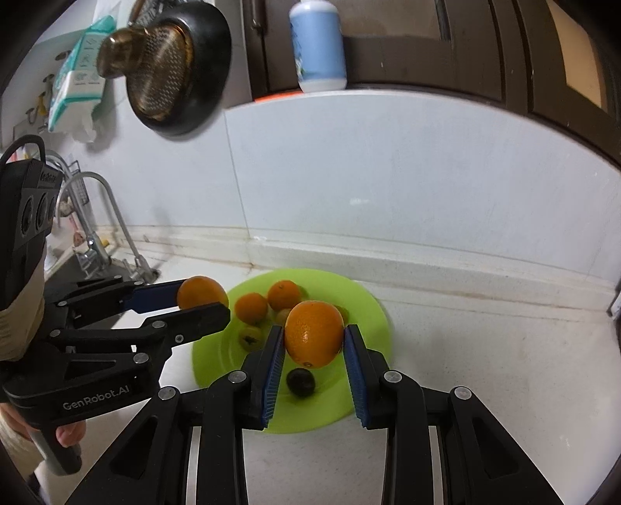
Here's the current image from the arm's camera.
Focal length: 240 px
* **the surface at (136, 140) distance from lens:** 32 cm
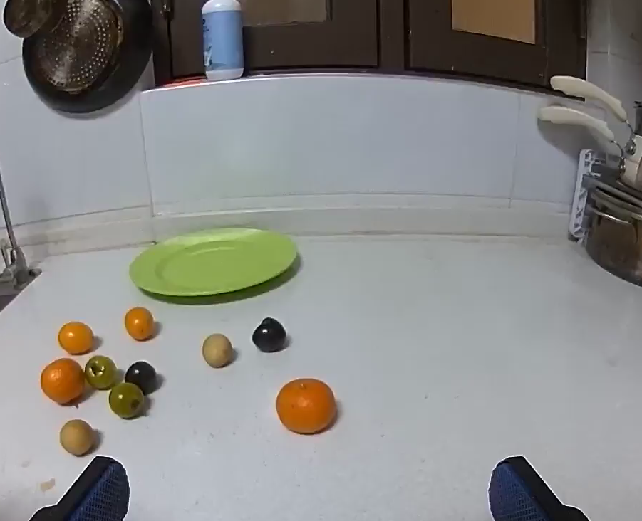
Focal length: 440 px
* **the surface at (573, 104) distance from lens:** 64 cm
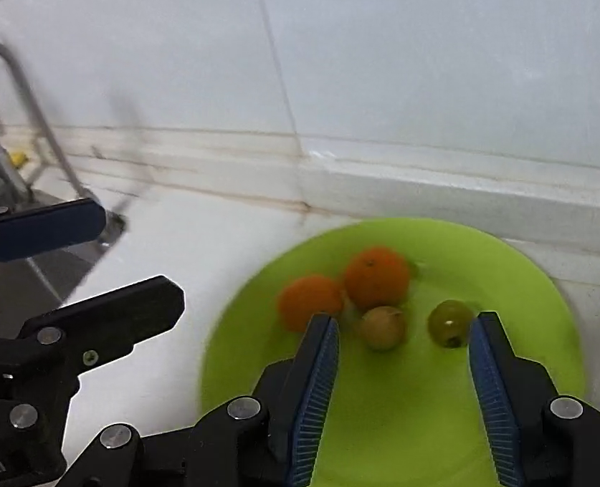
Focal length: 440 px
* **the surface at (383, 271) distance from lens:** 26 cm
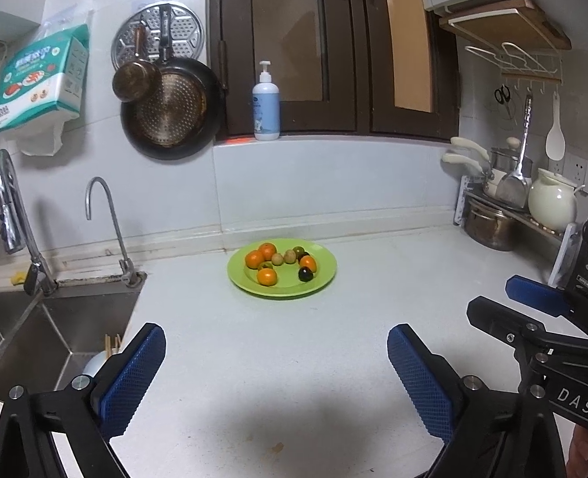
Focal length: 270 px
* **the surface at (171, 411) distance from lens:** 25 cm
